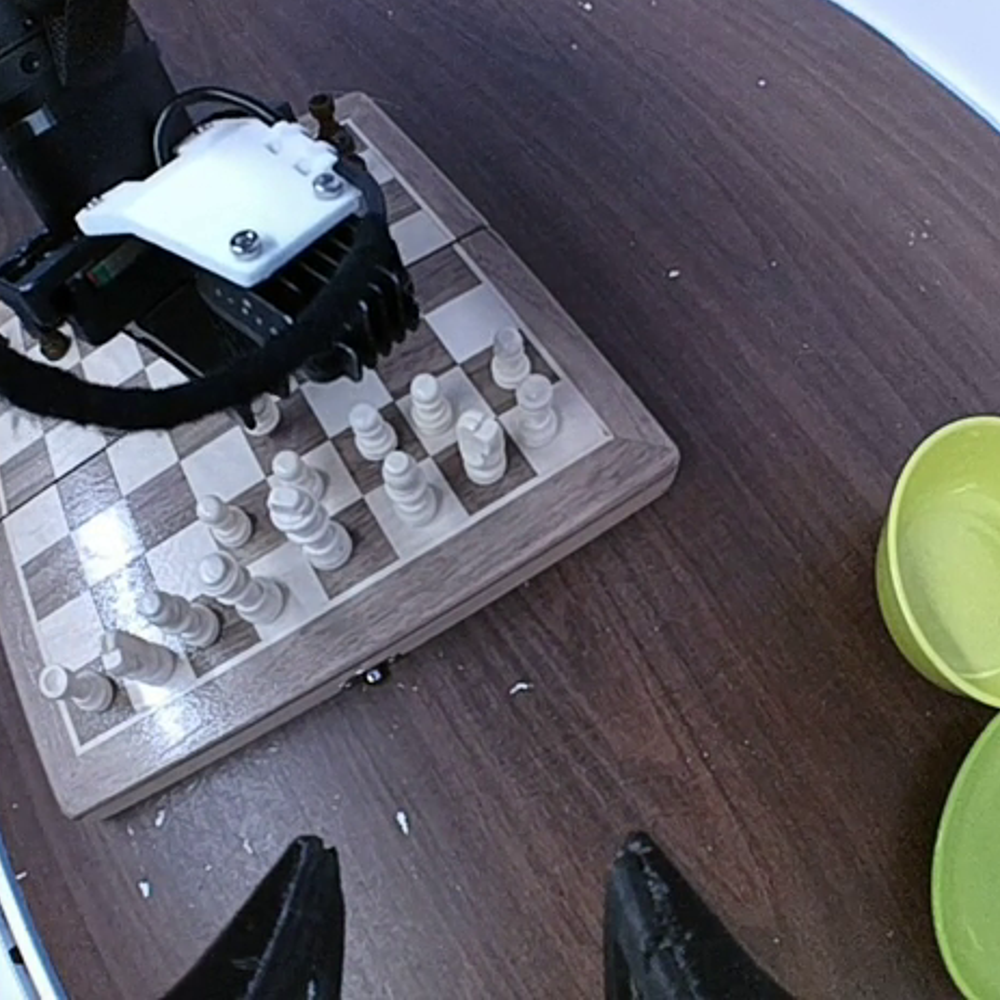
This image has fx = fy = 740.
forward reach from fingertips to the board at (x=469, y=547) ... 0.18 m
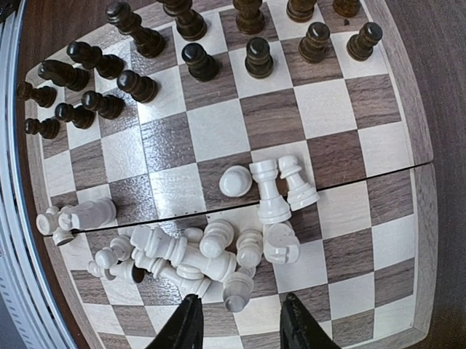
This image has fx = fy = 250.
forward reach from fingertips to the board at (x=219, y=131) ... 0.07 m
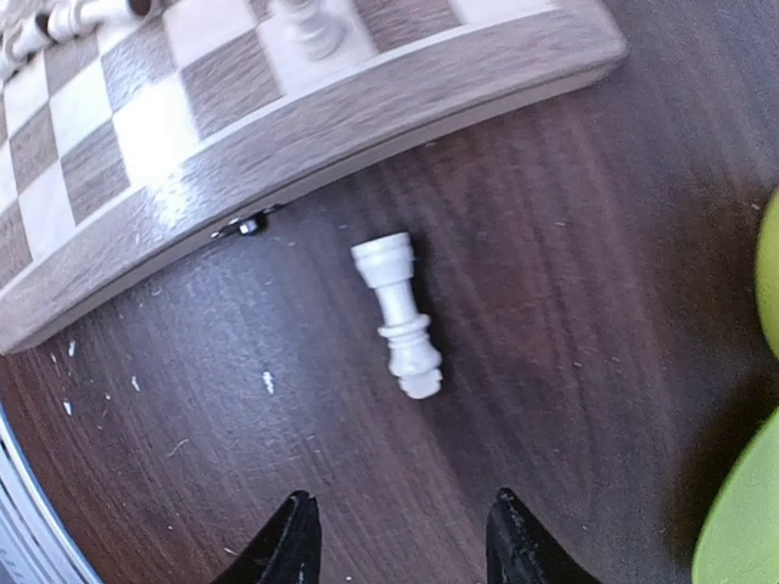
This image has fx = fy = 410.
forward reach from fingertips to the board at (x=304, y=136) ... 0.06 m
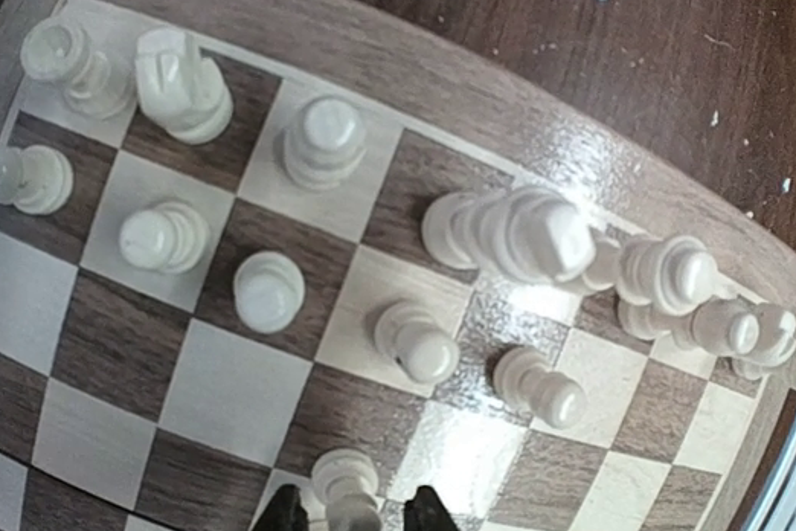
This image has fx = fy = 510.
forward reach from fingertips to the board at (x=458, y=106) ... 0.06 m
